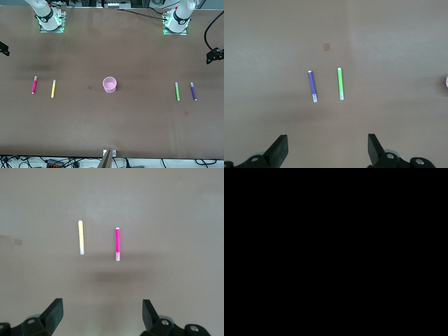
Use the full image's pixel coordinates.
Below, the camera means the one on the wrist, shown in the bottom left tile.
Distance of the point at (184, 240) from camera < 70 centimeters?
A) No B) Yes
B) Yes

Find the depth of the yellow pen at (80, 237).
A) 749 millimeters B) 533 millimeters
B) 533 millimeters

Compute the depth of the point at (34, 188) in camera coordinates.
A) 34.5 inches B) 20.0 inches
B) 20.0 inches

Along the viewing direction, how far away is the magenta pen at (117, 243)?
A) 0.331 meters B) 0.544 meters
B) 0.544 meters

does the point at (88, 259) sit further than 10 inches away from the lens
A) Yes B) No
A) Yes

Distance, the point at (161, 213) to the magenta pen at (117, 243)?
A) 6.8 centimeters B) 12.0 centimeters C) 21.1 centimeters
C) 21.1 centimeters

